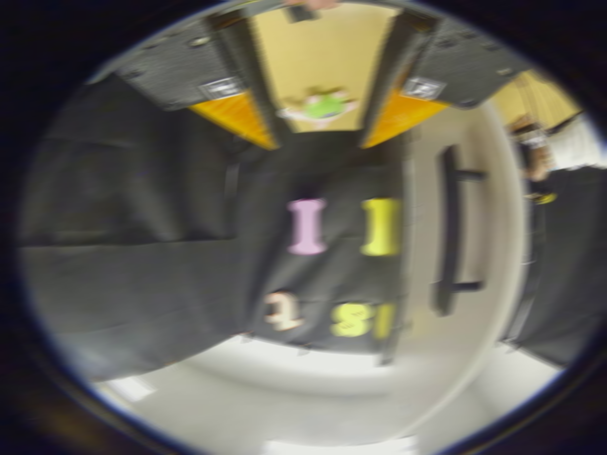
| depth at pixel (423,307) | 0.266 m |
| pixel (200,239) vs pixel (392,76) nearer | pixel (392,76) |
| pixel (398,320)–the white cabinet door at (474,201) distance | 0.421 m |
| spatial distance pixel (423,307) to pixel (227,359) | 1.598 m |
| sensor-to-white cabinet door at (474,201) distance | 0.130 m |
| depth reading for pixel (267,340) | 1.116 m |
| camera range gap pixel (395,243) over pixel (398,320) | 0.087 m |
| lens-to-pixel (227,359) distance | 1.182 m |
